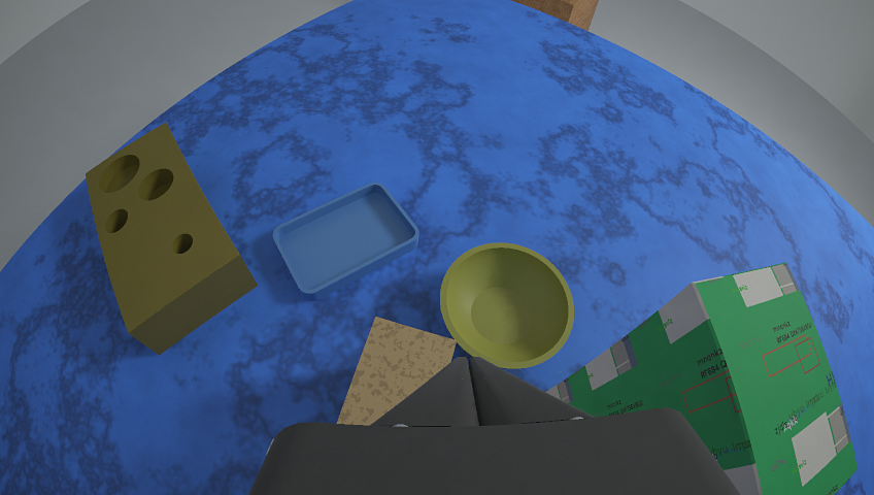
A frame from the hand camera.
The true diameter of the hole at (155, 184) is 1.6 in.
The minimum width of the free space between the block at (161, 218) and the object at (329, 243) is 1.2 in.
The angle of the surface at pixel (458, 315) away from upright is 46°.
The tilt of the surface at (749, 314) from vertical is 90°.
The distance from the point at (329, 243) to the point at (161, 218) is 6.1 in.
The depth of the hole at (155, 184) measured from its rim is 0.8 in.
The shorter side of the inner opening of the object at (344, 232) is 2.8 in.
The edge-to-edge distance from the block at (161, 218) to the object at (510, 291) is 6.1 in.
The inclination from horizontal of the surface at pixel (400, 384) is 0°.
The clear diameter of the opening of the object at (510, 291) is 3.8 in.
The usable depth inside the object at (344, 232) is 0.5 in.
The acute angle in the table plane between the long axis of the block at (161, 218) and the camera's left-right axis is 47°.
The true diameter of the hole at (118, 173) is 2.0 in.
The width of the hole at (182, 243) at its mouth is 0.8 in.
